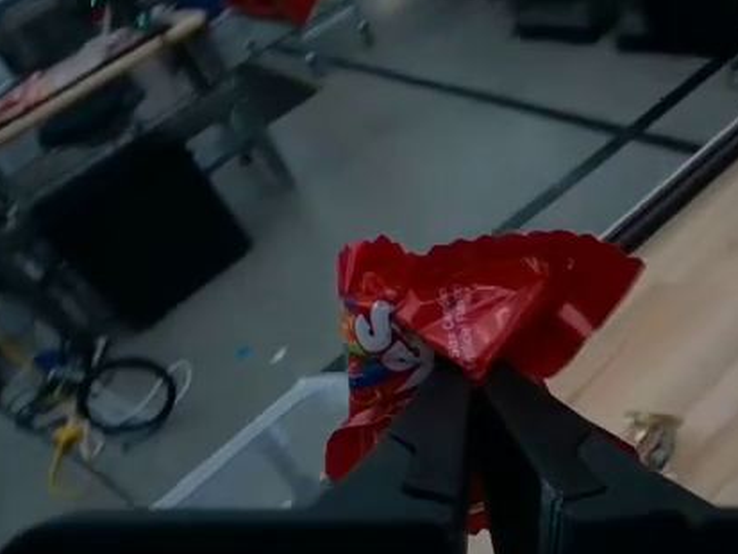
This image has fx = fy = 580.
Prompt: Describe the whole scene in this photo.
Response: A black gripper holds a crumpled red candy packet near the edge of a light wood-look table, with a translucent container just below it. Beyond the table is a gray floor with dark lines. On the left are a desk, a large black object and some coiled cables.

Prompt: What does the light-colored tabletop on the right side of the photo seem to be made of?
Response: Wood, or a wood-look surface

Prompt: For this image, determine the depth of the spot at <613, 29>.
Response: 2.68 metres

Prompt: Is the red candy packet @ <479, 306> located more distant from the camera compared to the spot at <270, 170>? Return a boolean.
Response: False

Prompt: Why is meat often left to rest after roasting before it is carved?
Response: Resting helps the meat hold on to more of its juices when it is cut.

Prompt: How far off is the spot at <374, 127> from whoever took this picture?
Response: 3.02 metres

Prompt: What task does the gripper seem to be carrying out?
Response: It seems to be picking up a candy packet and moving it to or from a clear bin.

